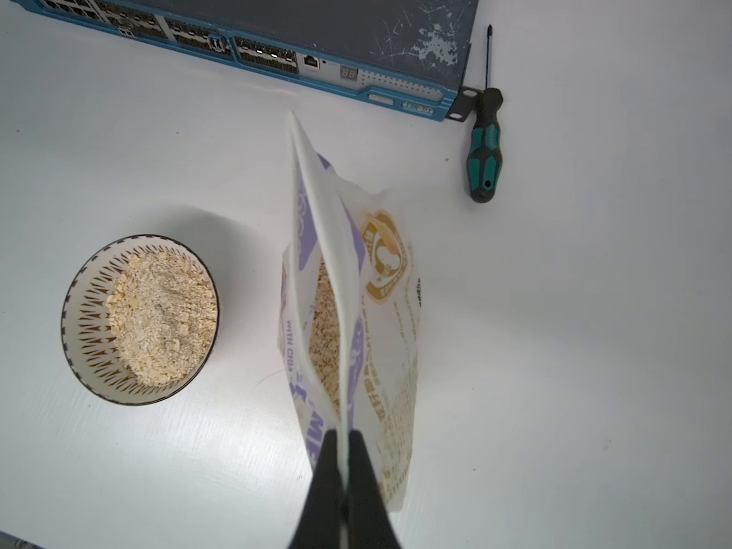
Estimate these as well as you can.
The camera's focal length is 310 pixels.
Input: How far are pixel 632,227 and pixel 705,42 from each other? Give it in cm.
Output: 21.2 centimetres
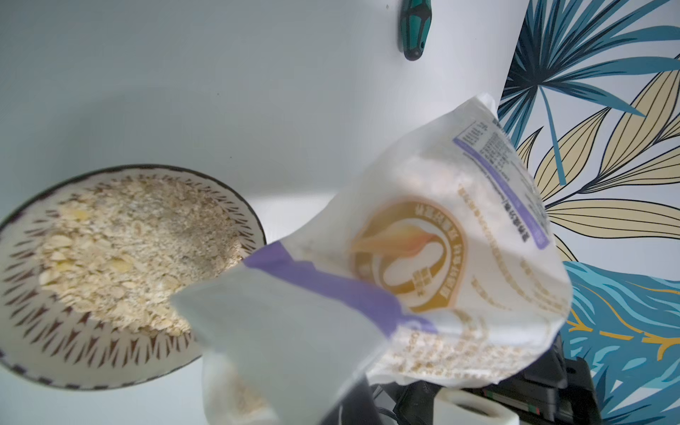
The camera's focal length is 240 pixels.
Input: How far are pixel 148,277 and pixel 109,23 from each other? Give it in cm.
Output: 12.7 centimetres
